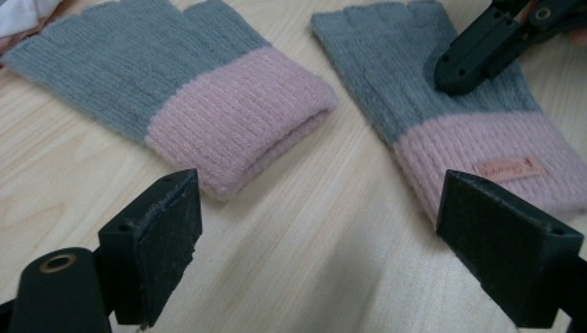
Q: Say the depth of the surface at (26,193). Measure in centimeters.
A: Depth: 13.1 centimeters.
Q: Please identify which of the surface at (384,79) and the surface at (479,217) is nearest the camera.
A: The surface at (479,217) is closer.
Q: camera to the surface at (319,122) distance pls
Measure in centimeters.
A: Somewhere near 15.3 centimeters.
